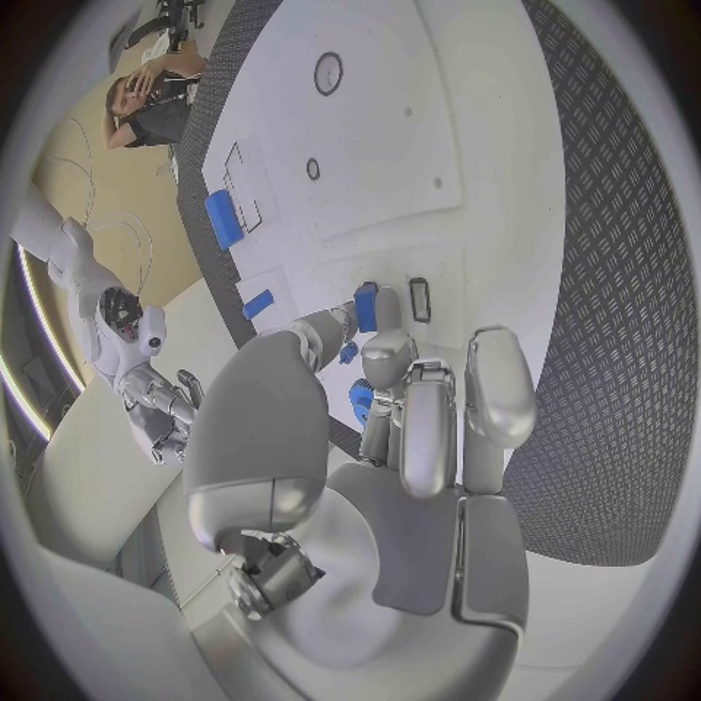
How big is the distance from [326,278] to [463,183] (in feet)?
0.380

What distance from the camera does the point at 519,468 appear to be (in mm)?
131

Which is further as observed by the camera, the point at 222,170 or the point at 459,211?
the point at 222,170

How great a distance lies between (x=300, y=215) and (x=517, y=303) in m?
0.156

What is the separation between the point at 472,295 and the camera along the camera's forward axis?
9.5 centimetres

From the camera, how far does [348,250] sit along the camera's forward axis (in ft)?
0.428

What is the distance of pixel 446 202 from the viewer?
0.248 ft

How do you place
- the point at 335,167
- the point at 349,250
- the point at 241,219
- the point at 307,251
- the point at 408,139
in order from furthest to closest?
the point at 241,219 → the point at 307,251 → the point at 349,250 → the point at 335,167 → the point at 408,139

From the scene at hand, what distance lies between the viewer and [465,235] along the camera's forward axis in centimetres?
8.2

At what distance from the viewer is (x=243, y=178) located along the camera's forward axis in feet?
0.456

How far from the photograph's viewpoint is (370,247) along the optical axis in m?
0.118

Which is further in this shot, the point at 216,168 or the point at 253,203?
the point at 216,168

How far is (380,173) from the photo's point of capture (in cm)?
8.6

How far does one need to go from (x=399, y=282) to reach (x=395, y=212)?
0.112 feet

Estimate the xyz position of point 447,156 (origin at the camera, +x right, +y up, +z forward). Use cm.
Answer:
(4.1, 6.9, 6.5)

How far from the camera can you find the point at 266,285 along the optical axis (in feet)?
0.724

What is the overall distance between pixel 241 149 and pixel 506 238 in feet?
0.654

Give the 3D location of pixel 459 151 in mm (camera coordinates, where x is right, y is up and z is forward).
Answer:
(46, 71, 62)

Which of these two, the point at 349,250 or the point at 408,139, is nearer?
the point at 408,139

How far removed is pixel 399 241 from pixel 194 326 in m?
1.686

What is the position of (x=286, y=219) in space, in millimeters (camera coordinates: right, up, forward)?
(-59, 94, 154)

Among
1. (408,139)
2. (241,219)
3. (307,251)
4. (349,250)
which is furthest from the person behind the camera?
(241,219)
